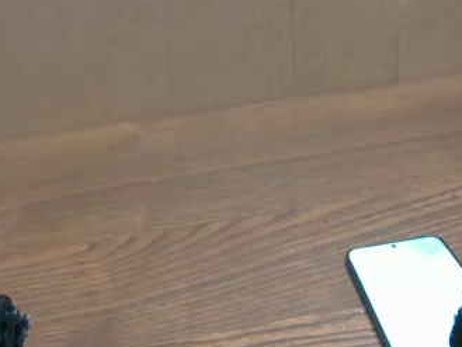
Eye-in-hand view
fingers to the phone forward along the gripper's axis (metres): 0.18
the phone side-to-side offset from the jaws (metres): right 0.12
